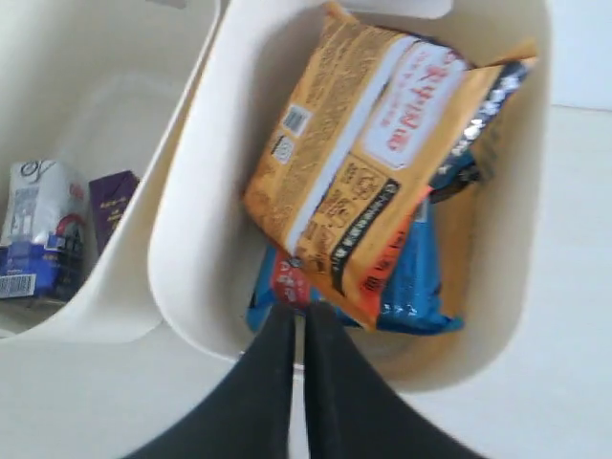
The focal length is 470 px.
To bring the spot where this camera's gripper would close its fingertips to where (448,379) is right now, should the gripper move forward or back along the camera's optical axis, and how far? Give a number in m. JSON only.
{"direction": "forward", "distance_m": 0.081}

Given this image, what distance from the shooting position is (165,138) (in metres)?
0.244

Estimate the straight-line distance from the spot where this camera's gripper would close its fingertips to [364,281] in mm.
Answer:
140

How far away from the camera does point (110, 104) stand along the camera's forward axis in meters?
0.420

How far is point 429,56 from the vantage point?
9.74 inches

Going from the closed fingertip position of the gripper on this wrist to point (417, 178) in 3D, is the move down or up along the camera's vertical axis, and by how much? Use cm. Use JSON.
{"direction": "up", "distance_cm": 4.8}

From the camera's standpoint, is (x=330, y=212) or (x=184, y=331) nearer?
(x=184, y=331)

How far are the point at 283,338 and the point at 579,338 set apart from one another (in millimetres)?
309

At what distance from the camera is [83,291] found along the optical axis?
0.739 ft

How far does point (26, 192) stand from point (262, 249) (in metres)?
0.183

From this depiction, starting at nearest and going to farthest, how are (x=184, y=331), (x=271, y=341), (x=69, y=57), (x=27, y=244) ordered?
(x=271, y=341) < (x=184, y=331) < (x=27, y=244) < (x=69, y=57)

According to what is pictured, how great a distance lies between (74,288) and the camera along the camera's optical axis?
0.356 metres

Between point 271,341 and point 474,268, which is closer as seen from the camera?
point 271,341

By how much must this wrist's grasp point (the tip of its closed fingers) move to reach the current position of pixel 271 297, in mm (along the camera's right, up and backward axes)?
(-22, -29, -203)

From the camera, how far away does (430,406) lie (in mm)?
324

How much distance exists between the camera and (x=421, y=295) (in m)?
0.271

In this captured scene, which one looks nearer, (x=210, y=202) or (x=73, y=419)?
(x=210, y=202)

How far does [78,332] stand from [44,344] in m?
0.143

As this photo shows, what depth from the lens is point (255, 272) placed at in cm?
35.7

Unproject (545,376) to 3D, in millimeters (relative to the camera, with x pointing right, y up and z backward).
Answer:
(163, -113, -322)

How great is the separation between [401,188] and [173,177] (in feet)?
0.384

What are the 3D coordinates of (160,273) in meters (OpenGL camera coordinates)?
(-0.069, -0.030, -0.226)

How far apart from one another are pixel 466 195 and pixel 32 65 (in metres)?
0.333

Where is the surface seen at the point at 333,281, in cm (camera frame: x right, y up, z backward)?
(1.6, -4.1, -27.0)

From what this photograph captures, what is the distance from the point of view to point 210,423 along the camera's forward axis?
0.220ft

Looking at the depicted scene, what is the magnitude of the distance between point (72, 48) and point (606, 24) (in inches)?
15.16

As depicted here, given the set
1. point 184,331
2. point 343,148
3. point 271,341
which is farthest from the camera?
point 343,148
